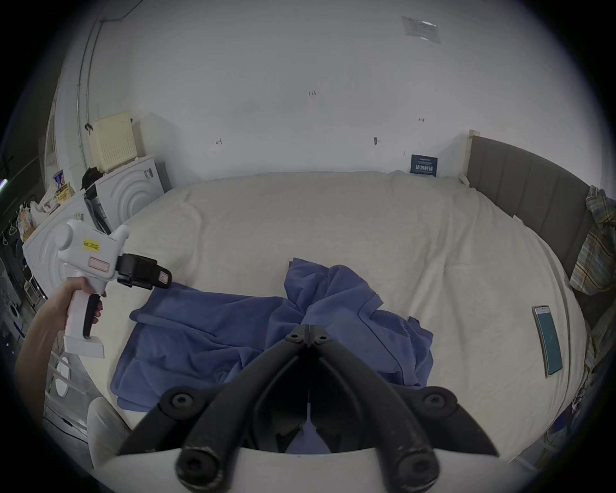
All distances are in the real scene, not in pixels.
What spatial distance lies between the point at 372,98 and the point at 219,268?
1.061m

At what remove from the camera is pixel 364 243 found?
384 millimetres

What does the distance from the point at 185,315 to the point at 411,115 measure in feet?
4.091

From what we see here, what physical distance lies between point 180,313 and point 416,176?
1.098m

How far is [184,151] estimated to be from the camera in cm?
106.4

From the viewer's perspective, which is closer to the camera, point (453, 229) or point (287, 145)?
point (453, 229)

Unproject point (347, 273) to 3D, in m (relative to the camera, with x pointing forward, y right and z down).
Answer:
(0.287, 0.064, 0.043)

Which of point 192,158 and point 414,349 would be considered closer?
point 414,349

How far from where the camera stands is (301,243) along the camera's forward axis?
1.321 ft

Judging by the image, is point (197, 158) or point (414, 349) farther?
point (197, 158)

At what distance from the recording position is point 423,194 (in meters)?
0.595

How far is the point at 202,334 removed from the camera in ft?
0.758

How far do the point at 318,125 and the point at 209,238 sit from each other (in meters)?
0.845

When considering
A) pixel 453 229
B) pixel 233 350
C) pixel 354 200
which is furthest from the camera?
pixel 354 200

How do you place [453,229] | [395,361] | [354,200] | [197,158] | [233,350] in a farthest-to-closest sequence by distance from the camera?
[197,158], [354,200], [453,229], [233,350], [395,361]

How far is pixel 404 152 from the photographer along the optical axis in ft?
2.839

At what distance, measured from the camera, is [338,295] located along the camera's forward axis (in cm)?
23.7

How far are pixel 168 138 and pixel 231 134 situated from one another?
0.630 metres

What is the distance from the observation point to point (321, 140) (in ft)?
3.027

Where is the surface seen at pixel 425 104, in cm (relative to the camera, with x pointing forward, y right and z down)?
(66.4, 65.1, -78.6)

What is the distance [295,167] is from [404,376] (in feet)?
3.627

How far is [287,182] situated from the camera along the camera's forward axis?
0.800m

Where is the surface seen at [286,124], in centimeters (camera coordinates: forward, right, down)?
(89.6, -12.3, -70.4)
